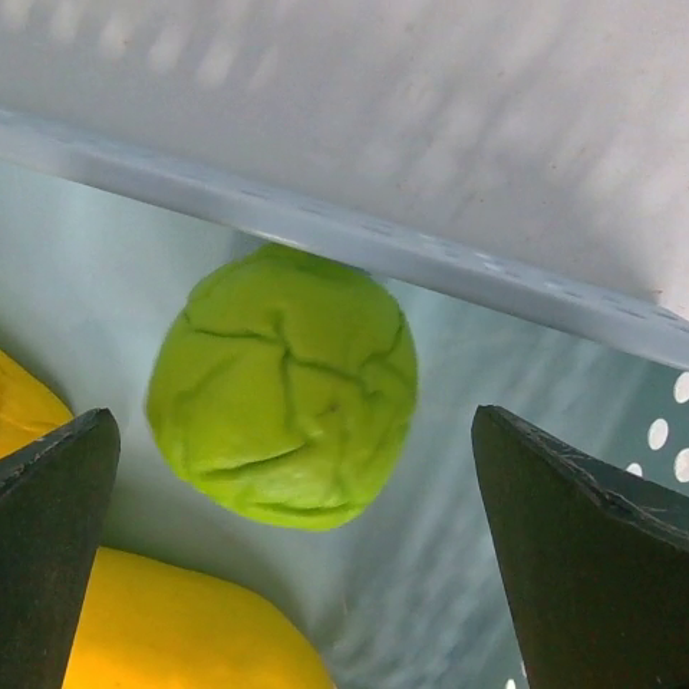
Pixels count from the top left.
### How big is the gap between the gripper tips and the green fruit at (x=282, y=385) (cm)?
1.5 centimetres.

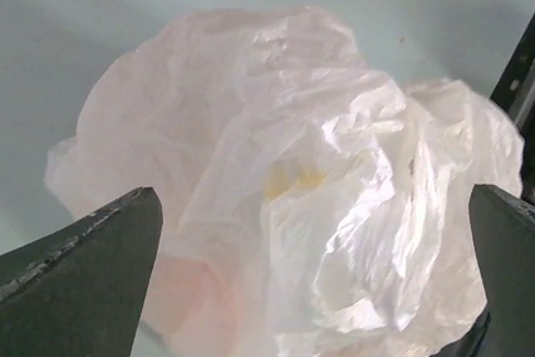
### How big is the gap between the gripper tips and the bag at (x=285, y=190) (cm)?
7.3 centimetres.

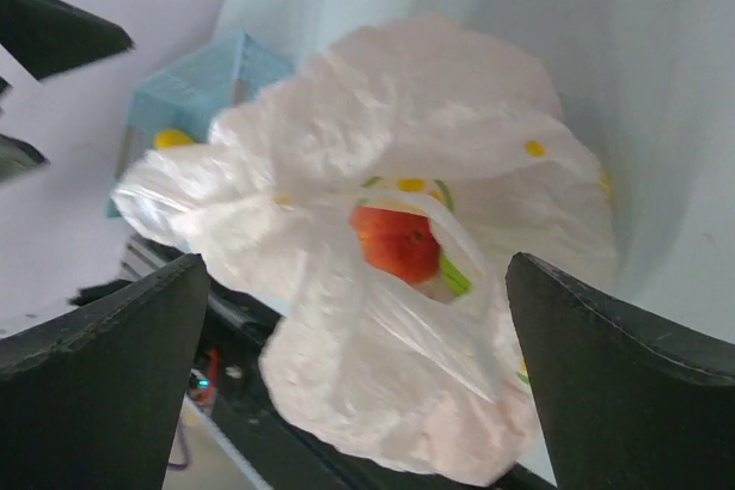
### How big is the gap between the gripper tips and the red fruit at (x=396, y=242) (cm)?
24.7 centimetres.

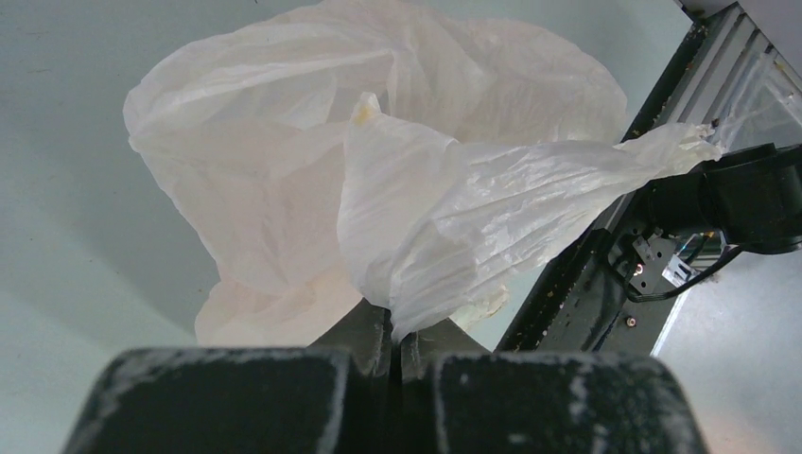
### How big is the gap between the gripper tips and the bag at (x=473, y=218) (cm)?
6.7 centimetres.

